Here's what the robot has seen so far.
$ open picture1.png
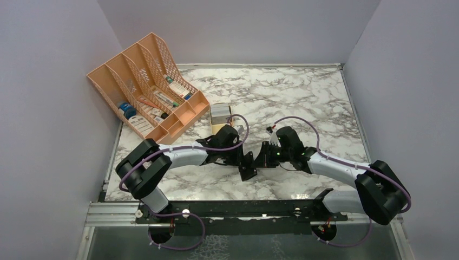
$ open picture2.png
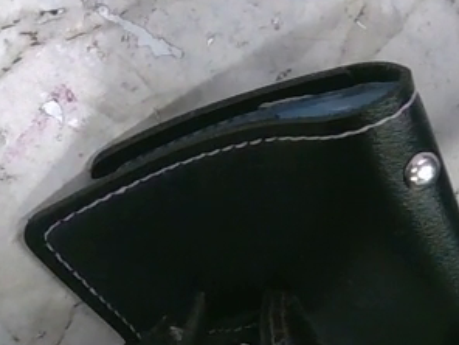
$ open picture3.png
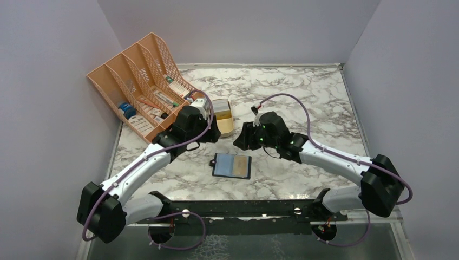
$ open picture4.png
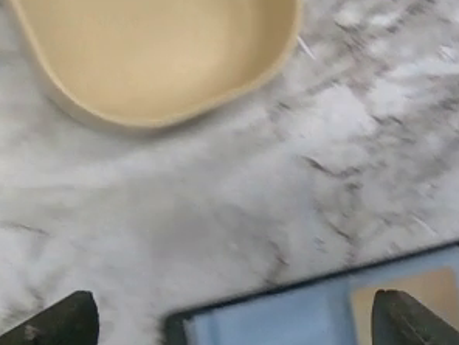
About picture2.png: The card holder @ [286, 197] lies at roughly 0.119 m from the camera.
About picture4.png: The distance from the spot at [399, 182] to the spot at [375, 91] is 0.044 m.
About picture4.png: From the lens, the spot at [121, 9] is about 0.281 m away.
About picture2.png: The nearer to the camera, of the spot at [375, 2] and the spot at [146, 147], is the spot at [146, 147].
